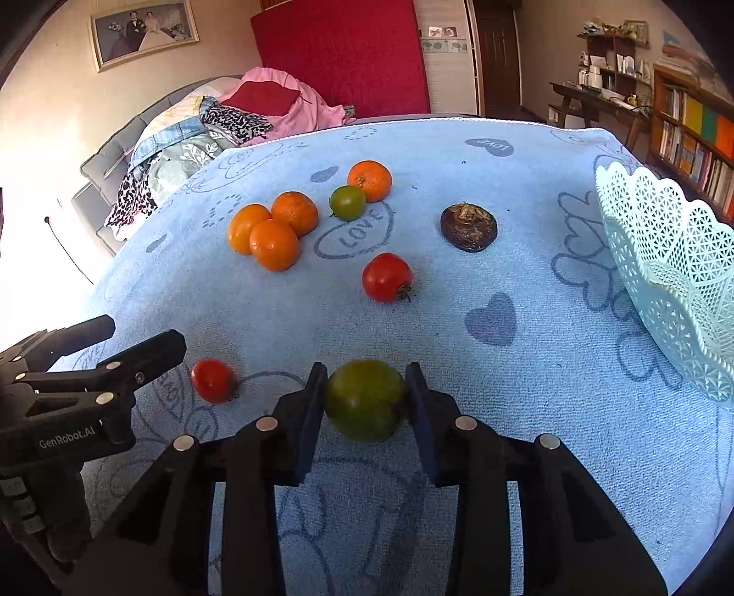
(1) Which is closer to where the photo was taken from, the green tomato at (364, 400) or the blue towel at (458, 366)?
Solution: the green tomato
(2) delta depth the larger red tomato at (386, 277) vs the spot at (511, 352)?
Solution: about 2.4 centimetres
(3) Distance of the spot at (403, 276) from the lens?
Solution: about 15.6 centimetres
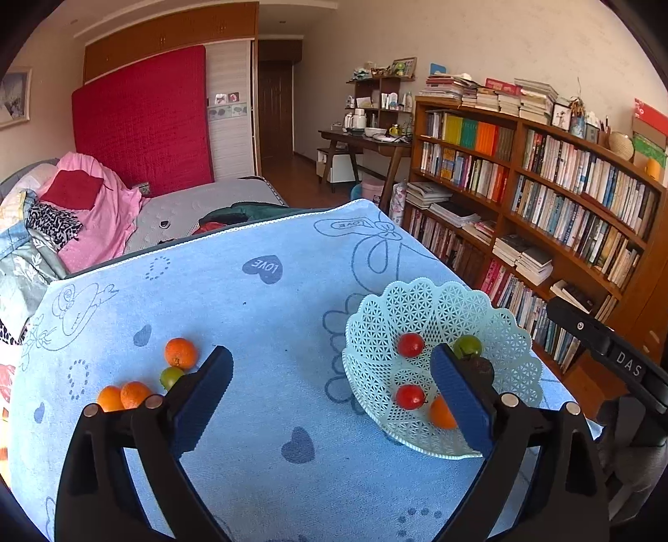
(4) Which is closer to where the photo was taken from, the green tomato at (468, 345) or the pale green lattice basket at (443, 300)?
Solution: the green tomato
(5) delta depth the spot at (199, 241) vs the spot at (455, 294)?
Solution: about 17.6 centimetres
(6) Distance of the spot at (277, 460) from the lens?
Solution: about 18.6 centimetres
